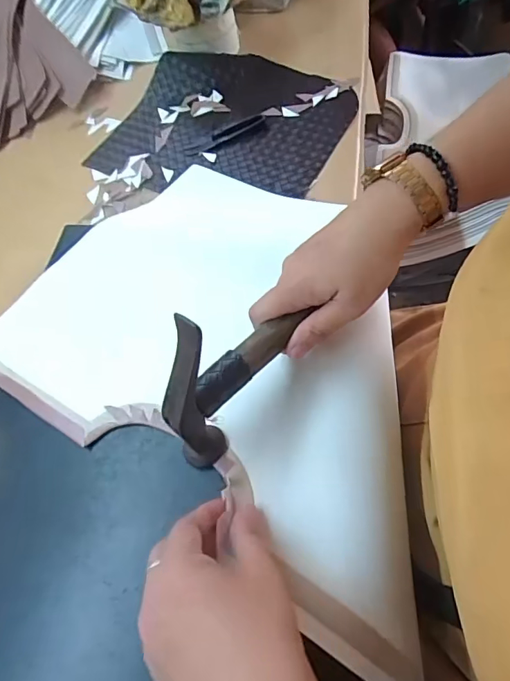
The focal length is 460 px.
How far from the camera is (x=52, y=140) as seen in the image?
586mm

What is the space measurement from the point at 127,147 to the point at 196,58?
144 millimetres

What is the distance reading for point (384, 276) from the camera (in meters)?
0.307

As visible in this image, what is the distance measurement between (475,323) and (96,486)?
0.284 meters

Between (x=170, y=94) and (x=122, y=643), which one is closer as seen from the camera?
(x=122, y=643)

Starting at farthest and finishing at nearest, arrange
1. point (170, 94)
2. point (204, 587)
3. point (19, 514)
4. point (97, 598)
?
point (170, 94), point (19, 514), point (97, 598), point (204, 587)

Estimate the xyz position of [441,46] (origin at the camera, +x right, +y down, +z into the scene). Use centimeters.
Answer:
(57.2, -89.7, 127.9)

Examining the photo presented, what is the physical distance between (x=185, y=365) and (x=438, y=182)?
202 mm

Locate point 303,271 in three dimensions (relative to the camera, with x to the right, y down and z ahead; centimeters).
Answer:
(3.6, -4.9, 31.2)

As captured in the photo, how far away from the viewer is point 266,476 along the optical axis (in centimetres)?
33.3

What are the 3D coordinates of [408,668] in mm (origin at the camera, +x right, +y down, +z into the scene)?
(96, 198, 282)

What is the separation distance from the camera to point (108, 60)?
615mm

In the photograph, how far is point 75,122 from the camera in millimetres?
599

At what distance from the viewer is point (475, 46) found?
4.356ft

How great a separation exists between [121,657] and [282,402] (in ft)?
0.594

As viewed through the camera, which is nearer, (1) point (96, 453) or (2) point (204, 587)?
(2) point (204, 587)

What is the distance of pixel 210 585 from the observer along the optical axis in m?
0.246

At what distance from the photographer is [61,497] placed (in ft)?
1.184

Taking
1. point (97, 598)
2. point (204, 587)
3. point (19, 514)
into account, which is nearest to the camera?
point (204, 587)

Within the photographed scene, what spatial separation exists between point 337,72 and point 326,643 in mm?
688

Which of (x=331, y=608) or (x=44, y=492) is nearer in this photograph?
(x=331, y=608)

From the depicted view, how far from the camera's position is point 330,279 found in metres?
0.304

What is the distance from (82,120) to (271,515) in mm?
533
